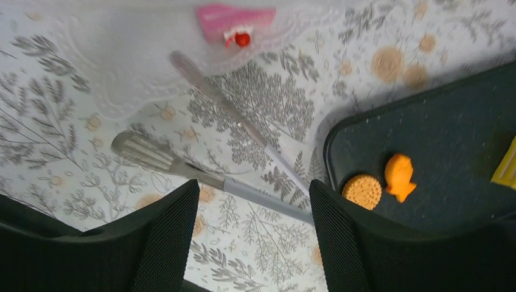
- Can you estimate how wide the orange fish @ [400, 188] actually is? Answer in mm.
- approximately 31 mm
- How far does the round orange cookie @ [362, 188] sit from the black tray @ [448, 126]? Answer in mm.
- approximately 140 mm
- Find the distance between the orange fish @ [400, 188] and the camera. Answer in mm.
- approximately 313 mm
